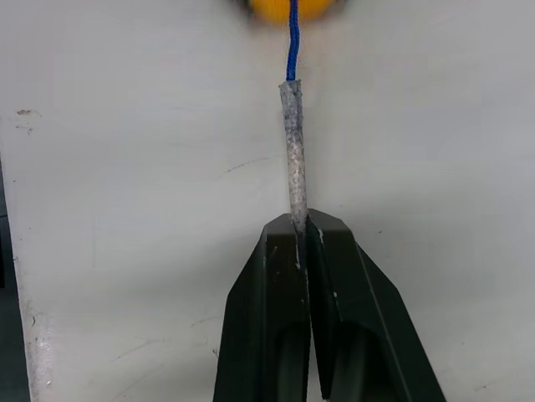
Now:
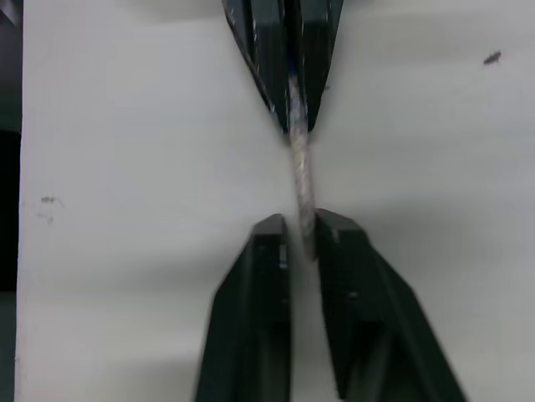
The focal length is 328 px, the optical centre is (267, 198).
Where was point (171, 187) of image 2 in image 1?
[144, 85]
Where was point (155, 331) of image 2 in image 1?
[147, 211]
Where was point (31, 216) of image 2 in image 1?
[8, 132]
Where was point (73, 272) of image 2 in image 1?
[59, 175]
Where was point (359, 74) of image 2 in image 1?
out of view
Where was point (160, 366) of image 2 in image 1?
[158, 241]
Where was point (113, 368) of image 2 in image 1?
[112, 252]
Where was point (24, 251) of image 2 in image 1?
[7, 165]
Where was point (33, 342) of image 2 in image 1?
[30, 243]
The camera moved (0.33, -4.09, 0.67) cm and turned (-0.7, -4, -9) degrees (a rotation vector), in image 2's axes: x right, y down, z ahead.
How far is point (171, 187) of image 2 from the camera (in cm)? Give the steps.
Same point in image 1: (144, 85)
Lens distortion: small
Without the rotation = (144, 85) rotated by (0.7, 4, 9) degrees = (188, 67)
Parallax in y = 67 - 187 = -120 px
Pixels from centre = 67 - 198 = -131 px
Depth = (focal length * move down - pixels from centre * move ahead) / parallax = (328 * (-4.09) - (-131) * 0.67) / (-120) = (-1341.52 - (-87.77)) / (-120) = -1253.75 / (-120) = 10.4 cm
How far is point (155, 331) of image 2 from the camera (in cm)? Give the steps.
Same point in image 1: (147, 211)
Lens distortion: small
Without the rotation = (147, 211) rotated by (0.7, 4, 9) degrees = (172, 190)
Parallax in y = 190 - 331 = -141 px
Pixels from centre = 190 - 198 = -8 px
Depth = (focal length * move down - pixels from centre * move ahead) / parallax = (328 * (-4.09) - (-8) * 0.67) / (-141) = (-1341.52 - (-5.36)) / (-141) = -1336.16 / (-141) = 9.5 cm
